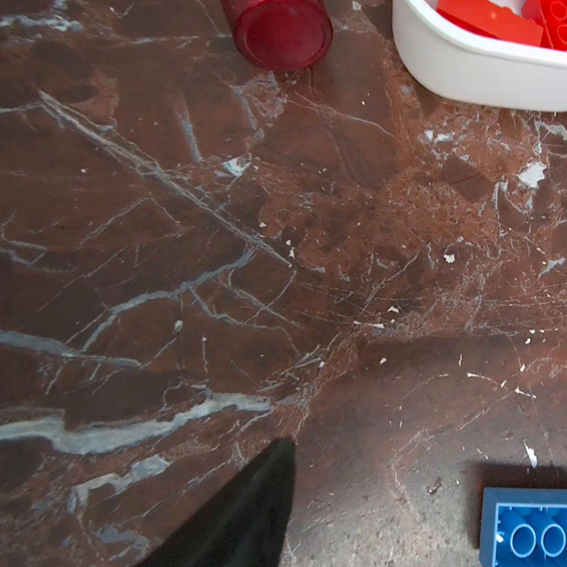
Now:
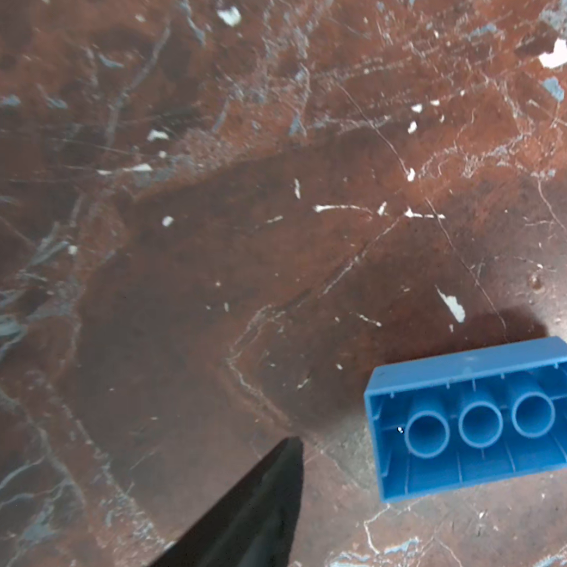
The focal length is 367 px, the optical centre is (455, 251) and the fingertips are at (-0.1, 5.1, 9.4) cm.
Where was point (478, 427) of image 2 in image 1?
[550, 542]
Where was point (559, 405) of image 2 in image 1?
out of view
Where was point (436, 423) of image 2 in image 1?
[528, 534]
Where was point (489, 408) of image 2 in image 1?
[559, 530]
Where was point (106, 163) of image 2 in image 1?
[359, 318]
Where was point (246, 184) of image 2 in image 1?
[433, 350]
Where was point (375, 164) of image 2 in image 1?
[505, 357]
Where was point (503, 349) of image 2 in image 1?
[565, 492]
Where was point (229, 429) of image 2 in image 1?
[378, 513]
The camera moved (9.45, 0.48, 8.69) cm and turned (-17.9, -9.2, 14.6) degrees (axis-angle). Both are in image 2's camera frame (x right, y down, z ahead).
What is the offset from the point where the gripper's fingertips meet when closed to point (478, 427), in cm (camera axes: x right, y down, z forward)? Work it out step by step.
In image 1: (550, 542)
Lens distortion: small
Without the rotation = (550, 542) rotated by (17.9, 9.2, -14.6) degrees = (646, 366)
Shift in x = 646 − 478 = 168 px
Pixels from centre = 646 − 455 = 191 px
Depth = (focal length × move right − pixels from centre × move ahead) / shift = (367 × 9.45 − 191 × 8.69) / 168 = (3468.15 − 1659.79) / 168 = 1808.36 / 168 = 10.8 cm
Right of the camera ≈ 0.7 cm
Down from the camera ≈ 4.9 cm
From the fingertips = (right, down, depth) − fingertips = (0.7, 4.9, 10.8) − (-0.1, 5.1, 9.4) = (0.8, -0.2, 1.4) cm
Is that point where the fingertips would close? maybe
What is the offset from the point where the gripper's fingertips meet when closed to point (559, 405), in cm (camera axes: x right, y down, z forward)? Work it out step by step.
In image 1: out of view, so can't triangulate
Depth by eye ≈ 11.8 cm
Right of the camera ≈ 3.3 cm
Down from the camera ≈ 4.6 cm
From the fingertips = (right, down, depth) − fingertips = (3.3, 4.6, 11.8) − (-0.1, 5.1, 9.4) = (3.4, -0.5, 2.4) cm
Is that point where the fingertips would close? no
